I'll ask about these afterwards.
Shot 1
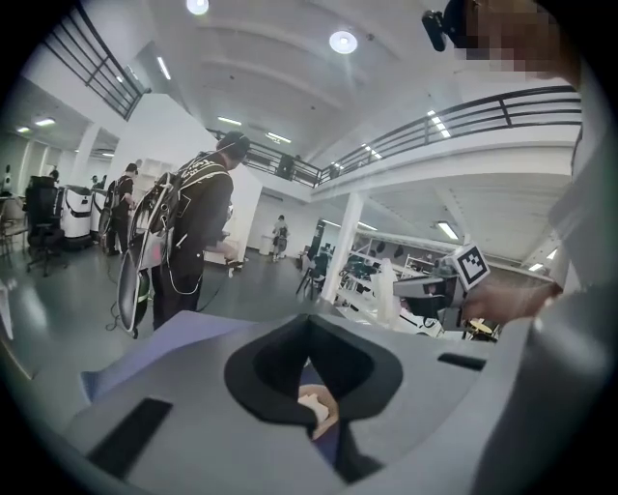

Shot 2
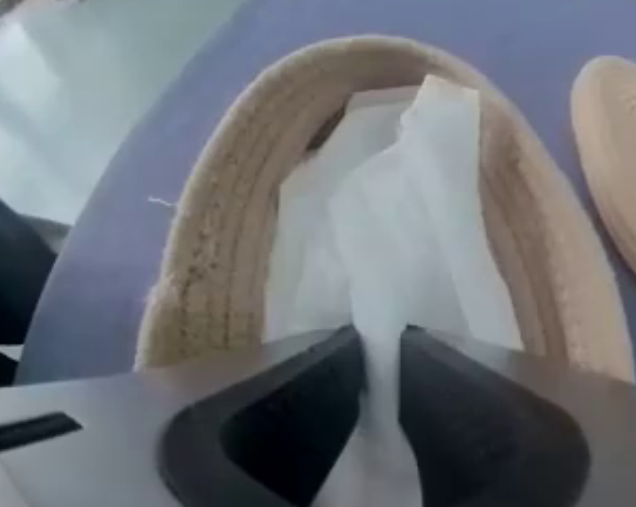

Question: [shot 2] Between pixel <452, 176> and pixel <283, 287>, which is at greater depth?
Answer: pixel <283, 287>

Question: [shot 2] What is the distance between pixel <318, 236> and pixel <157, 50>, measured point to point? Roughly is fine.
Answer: approx. 1.8 m

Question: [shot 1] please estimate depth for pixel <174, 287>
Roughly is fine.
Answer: approx. 0.6 m

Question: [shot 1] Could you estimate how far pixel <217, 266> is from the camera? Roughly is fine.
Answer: approx. 2.9 m

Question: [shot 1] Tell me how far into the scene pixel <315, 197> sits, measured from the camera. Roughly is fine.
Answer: approx. 4.6 m

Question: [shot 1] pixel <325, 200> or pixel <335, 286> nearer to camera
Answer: pixel <335, 286>

